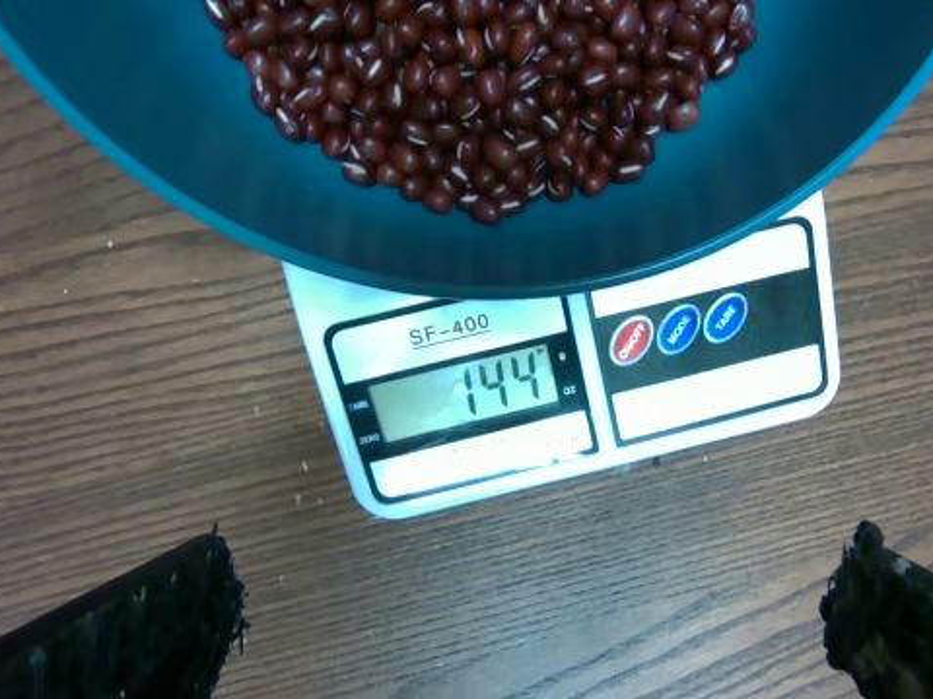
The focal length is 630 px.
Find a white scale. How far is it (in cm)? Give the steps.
Pixel: (496, 397)
Edges: (321, 394), (835, 326)
Span in pixels = √((835 − 321)² + (394 − 326)²) = 518 px
Actual span ≈ 15.3 cm
Distance = focal length × actual span ÷ span in pixels = 630 × 15.3 ÷ 518 = 18.6 cm
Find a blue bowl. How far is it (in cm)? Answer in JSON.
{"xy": [125, 61], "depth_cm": 10.9}
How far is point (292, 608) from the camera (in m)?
0.20
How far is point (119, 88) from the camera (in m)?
0.10
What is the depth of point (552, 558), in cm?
20.9
